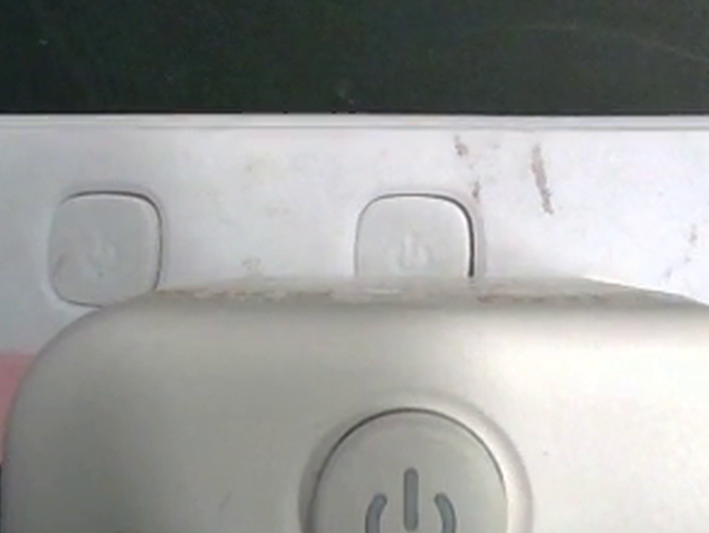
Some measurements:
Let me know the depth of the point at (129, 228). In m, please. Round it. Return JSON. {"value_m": 0.13}
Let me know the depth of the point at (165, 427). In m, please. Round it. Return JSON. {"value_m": 0.07}
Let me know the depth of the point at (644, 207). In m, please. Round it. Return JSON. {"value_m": 0.12}
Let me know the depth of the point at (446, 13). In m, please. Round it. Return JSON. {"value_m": 0.16}
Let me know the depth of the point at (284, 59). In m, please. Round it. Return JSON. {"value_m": 0.16}
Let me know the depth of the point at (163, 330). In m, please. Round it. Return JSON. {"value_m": 0.07}
